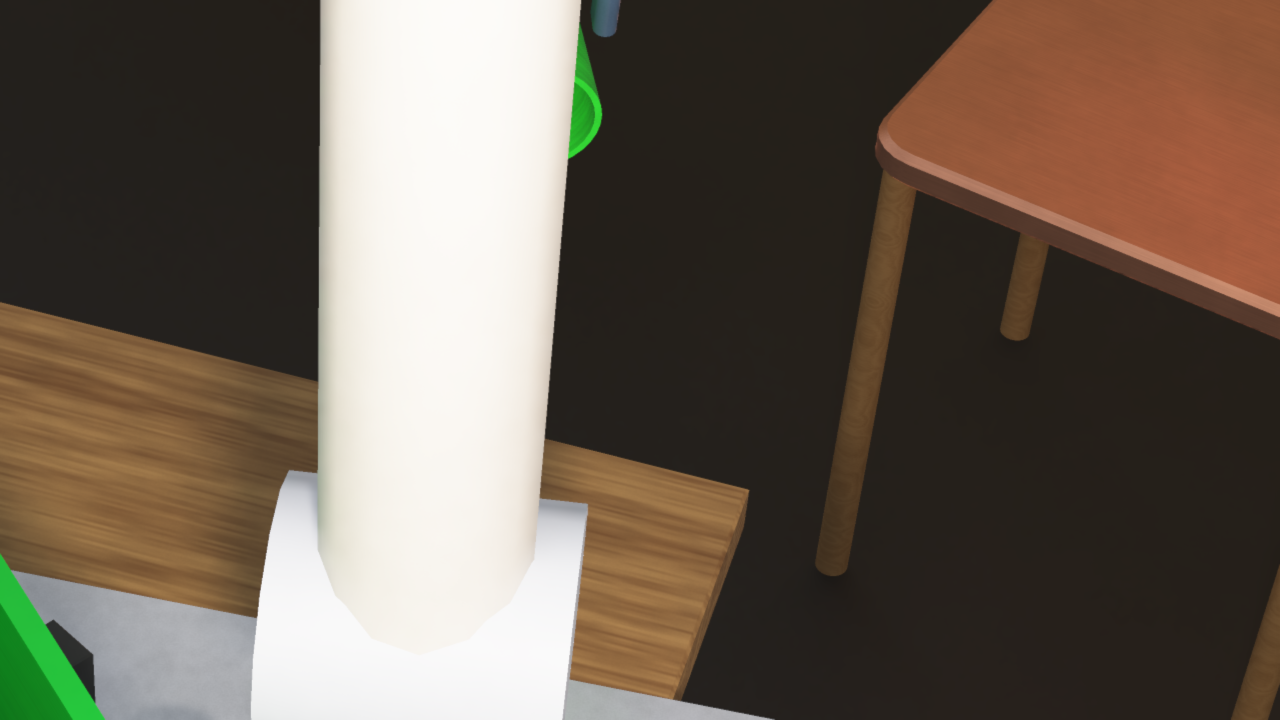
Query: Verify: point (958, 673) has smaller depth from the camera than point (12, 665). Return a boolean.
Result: False
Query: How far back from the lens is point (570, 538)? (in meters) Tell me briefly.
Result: The distance from the camera to point (570, 538) is 1.18 m.
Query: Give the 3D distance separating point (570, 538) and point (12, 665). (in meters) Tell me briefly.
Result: Straight-line distance, point (570, 538) to point (12, 665): 0.22 m.
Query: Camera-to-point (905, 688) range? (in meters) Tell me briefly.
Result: Point (905, 688) lies at roughly 2.54 m from the camera.
